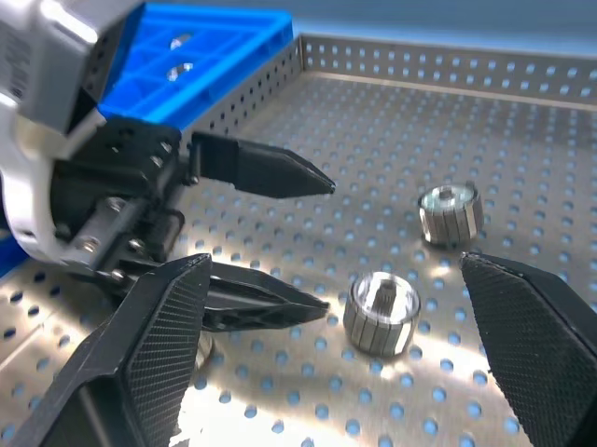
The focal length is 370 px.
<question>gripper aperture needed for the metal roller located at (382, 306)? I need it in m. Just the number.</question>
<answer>0.033</answer>
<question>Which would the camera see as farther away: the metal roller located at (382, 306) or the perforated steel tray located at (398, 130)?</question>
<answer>perforated steel tray</answer>
